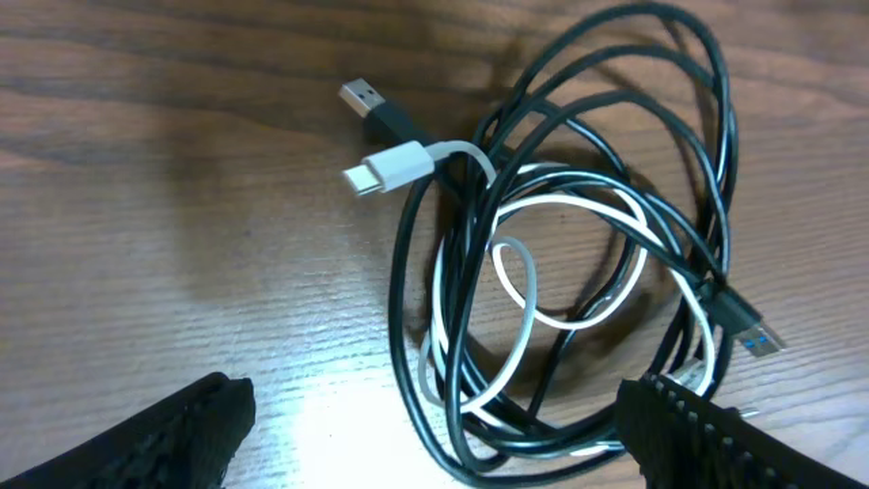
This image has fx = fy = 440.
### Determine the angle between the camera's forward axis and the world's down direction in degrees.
Around 18 degrees.

